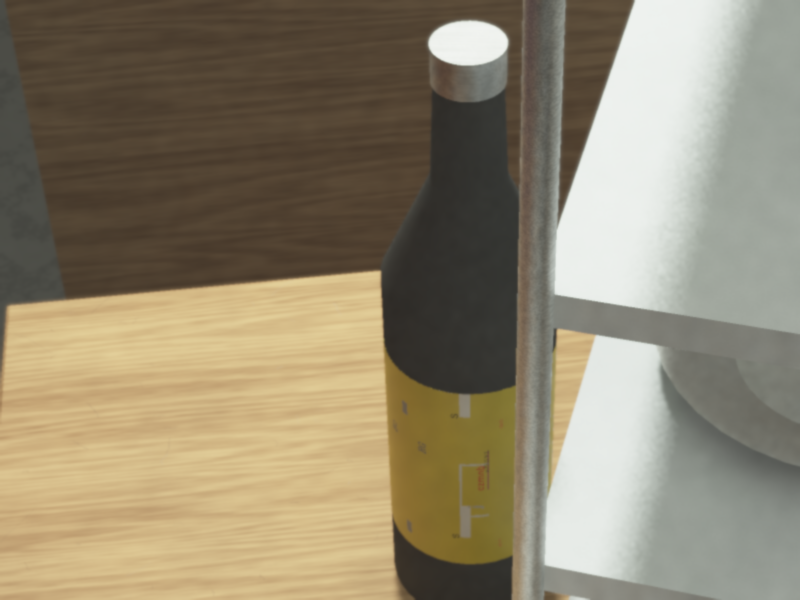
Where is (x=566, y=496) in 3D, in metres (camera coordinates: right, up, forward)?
(0.066, -0.078, 0.711)

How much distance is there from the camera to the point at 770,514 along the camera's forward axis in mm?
701

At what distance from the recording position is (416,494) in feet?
2.674

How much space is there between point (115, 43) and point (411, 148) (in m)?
0.233

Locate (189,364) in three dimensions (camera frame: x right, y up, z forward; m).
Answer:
(-0.116, -0.036, 0.996)

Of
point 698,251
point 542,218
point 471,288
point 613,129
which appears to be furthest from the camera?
point 471,288

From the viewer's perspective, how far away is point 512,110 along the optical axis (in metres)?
1.325

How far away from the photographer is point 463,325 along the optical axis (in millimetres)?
735

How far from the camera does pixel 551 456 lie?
0.826m

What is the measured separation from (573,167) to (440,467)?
2.002 ft

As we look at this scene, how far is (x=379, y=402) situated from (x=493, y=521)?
0.558 ft

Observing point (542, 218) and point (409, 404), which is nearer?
point (542, 218)

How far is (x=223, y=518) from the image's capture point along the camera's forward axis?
35.86 inches

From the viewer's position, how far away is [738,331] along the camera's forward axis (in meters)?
0.582

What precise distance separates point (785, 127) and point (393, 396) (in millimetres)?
221

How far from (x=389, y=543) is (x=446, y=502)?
97 mm

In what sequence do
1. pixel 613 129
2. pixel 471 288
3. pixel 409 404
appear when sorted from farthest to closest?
pixel 409 404 > pixel 471 288 > pixel 613 129

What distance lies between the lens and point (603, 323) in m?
0.596

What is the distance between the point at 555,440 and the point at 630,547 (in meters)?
0.255

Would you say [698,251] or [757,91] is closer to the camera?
[698,251]

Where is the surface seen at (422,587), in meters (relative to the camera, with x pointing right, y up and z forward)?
(0.011, -0.137, 0.857)

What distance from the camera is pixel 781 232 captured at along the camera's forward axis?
61.4 cm
